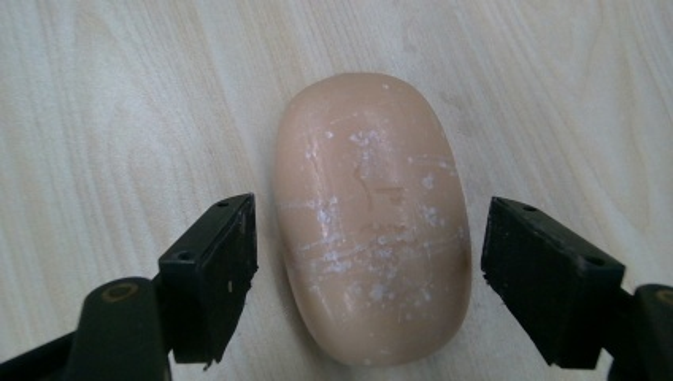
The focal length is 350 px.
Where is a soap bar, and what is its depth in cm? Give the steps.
Position in the image: (372, 216)
Endpoints: (281, 232), (463, 204)
Apparent size = sqrt((463 - 281)^2 + (232 - 204)^2) = 184 px
Physical size: about 5.6 cm
Distance from the camera = focal length * physical size / apparent size = 350 * 5.6 / 184 = 10.7 cm
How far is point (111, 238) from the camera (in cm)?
11.7
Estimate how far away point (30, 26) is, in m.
0.119
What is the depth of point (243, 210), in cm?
8.6
